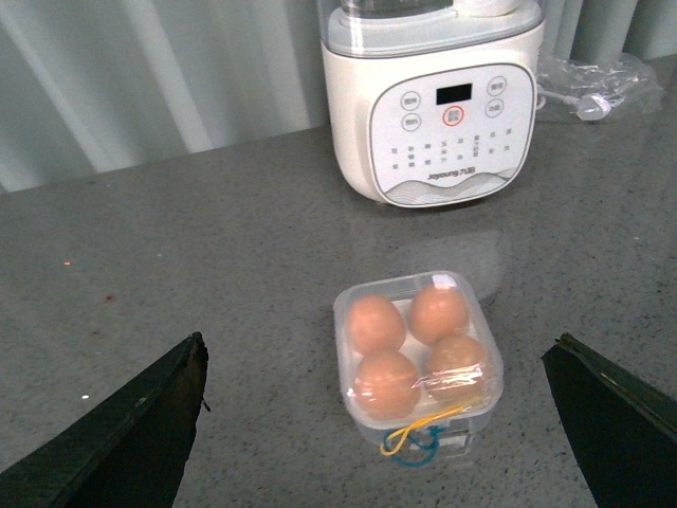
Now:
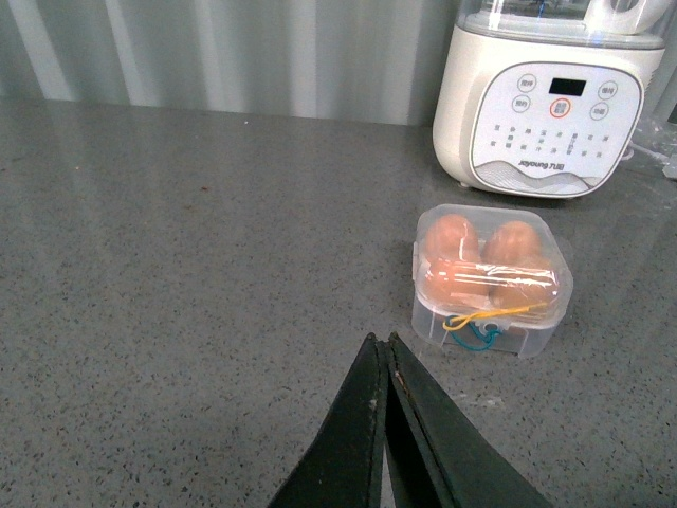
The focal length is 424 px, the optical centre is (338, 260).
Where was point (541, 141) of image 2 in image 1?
[443, 151]
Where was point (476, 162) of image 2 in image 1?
[384, 188]
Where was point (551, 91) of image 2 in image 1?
[439, 102]
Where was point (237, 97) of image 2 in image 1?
[122, 153]
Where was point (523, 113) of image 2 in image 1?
[416, 131]
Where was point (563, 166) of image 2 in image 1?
[474, 169]
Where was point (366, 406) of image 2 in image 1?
on the gripper
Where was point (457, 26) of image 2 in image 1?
[322, 44]
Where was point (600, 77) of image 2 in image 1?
[485, 76]
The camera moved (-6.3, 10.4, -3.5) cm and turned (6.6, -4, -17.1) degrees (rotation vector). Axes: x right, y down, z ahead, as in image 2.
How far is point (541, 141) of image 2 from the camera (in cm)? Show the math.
Same point in image 1: (443, 151)
Lens distortion: small
With the camera's turn undone = (443, 151) rotated by (-6.6, 4, 17.1) degrees = (493, 239)
Parallax in y = 239 − 141 = 98 px
Pixels from centre = 239 − 260 = -21 px
Depth = (focal length × move down − pixels from centre × move ahead) ÷ parallax = (424 × 10.4 − (-21) × (-3.5)) ÷ 98 = (4409.6 − 73.5) ÷ 98 = 4336.1 ÷ 98 = 44.2 cm
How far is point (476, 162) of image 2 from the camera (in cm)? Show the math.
Same point in image 1: (384, 188)
Lens distortion: small
With the camera's turn undone = (384, 188) rotated by (-6.6, 4, 17.1) degrees = (425, 257)
Parallax in y = 257 − 162 = 95 px
Pixels from centre = 257 − 260 = -3 px
Depth = (focal length × move down − pixels from centre × move ahead) ÷ parallax = (424 × 10.4 − (-3) × (-3.5)) ÷ 95 = (4409.6 − 10.5) ÷ 95 = 4399.1 ÷ 95 = 46.3 cm
